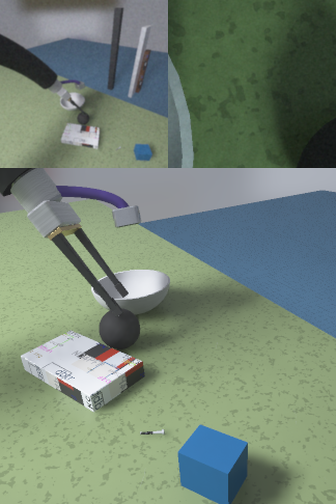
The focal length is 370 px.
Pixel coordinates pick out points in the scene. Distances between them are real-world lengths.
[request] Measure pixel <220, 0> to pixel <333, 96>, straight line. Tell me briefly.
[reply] Around 6.3 centimeters, point to point.
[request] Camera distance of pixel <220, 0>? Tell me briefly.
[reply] 15.3 centimeters.
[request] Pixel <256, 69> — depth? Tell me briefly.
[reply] Its depth is about 15.3 centimeters.
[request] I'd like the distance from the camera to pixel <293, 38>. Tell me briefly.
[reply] Pixel <293, 38> sits about 15.6 centimeters away.
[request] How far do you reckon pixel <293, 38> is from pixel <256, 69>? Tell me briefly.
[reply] My estimate is 2.1 centimeters.
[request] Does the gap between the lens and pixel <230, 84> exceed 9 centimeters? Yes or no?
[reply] yes
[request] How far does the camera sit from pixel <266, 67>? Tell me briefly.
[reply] Somewhere near 15.3 centimeters.
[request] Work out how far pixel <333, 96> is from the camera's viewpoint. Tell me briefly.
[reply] Close to 15.6 centimeters.
